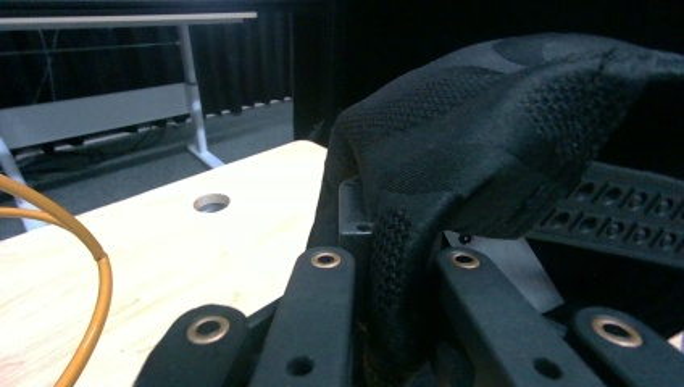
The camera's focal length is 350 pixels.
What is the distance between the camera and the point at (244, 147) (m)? 1.986 meters
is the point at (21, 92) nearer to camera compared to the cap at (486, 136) nope
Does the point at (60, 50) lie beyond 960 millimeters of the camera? yep
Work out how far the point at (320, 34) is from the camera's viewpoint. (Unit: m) 1.389 meters
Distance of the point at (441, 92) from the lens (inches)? 3.4 inches
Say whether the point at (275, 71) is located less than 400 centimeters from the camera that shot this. yep
